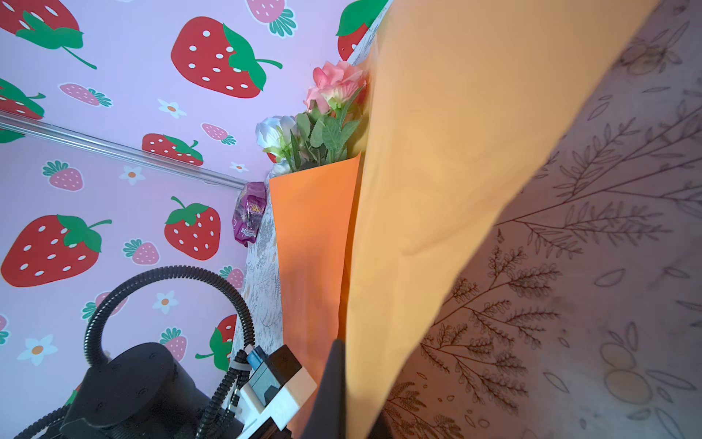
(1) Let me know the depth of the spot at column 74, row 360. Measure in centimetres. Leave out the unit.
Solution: 63.0
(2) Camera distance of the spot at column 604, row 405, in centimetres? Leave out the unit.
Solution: 10.2
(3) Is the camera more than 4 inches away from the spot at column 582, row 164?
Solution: yes
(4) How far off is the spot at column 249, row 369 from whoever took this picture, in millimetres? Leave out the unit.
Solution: 221
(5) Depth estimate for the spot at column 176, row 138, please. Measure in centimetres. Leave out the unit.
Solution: 73.0
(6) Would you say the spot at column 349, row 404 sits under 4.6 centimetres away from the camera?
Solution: no
